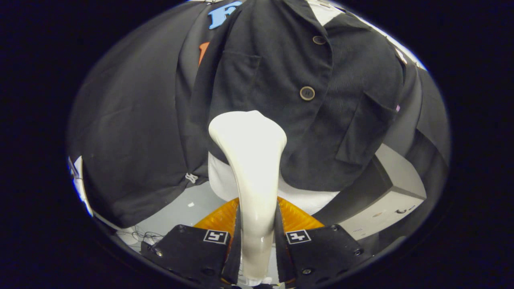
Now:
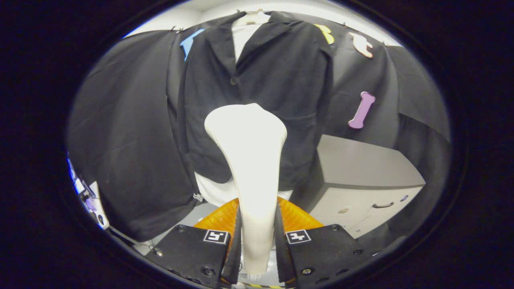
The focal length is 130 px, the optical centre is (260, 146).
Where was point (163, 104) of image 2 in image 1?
[172, 67]
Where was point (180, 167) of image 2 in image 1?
[177, 142]
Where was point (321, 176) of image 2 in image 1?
[381, 177]
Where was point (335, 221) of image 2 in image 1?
[365, 225]
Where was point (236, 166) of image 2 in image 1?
moved
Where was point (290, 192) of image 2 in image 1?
[337, 192]
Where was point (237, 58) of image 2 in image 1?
[316, 19]
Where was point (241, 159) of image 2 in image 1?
moved
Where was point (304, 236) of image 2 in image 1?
on the gripper
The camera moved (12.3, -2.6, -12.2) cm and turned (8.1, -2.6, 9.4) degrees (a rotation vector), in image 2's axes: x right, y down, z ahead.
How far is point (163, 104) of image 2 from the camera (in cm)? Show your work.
In image 1: (172, 67)
Lens distortion: too large to triangulate
Estimated depth ≈ 66.2 cm
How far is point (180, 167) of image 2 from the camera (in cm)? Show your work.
In image 1: (177, 142)
Lens distortion: too large to triangulate
Estimated depth ≈ 95.3 cm
